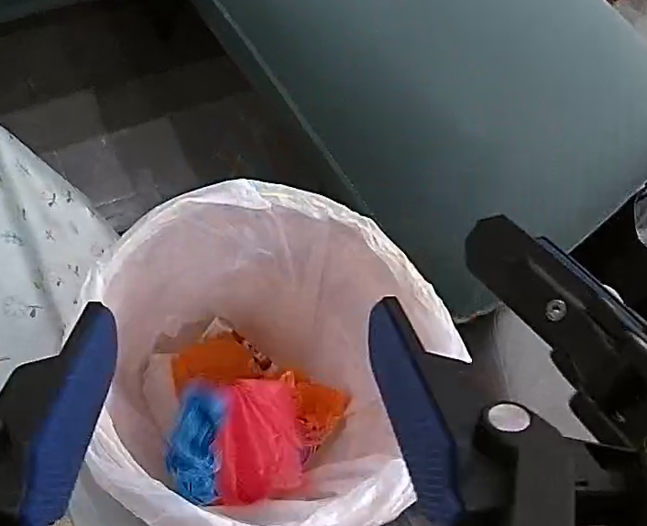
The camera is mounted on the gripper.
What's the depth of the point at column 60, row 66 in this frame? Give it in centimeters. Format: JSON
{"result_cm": 98.3}
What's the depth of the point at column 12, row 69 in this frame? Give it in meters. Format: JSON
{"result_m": 0.941}
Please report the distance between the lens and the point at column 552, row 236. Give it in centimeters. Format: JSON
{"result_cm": 64.7}
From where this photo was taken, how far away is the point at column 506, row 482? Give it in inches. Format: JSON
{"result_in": 3.1}
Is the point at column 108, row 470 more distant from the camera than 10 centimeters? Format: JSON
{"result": true}
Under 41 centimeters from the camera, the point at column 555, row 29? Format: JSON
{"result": false}
